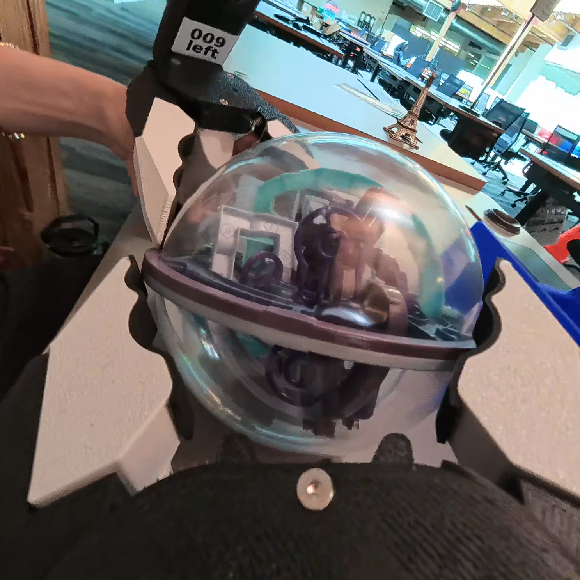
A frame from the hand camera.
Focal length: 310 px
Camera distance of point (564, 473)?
5.4 centimeters
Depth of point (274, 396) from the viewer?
11.8 centimeters
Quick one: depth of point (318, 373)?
11.0 centimeters
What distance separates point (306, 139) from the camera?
13.0 centimeters
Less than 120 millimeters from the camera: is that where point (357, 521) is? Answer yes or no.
yes
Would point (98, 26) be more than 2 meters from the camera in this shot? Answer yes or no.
yes
